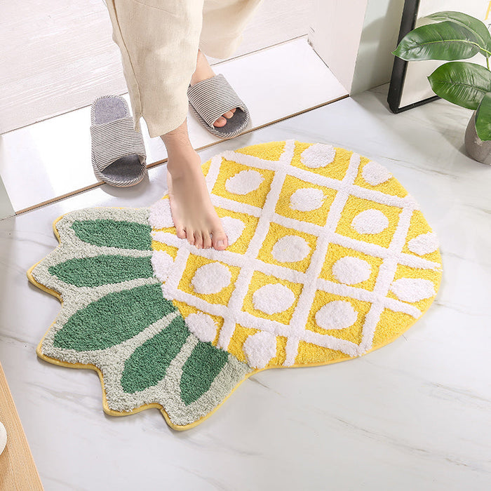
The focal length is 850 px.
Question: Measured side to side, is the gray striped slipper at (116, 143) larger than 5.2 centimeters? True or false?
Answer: True.

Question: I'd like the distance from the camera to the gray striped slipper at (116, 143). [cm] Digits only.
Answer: 175.3

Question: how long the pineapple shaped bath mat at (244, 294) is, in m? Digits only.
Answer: 0.771

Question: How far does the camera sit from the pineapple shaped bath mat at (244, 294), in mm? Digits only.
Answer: 1605

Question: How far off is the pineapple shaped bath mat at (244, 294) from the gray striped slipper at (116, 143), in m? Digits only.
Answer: 0.431

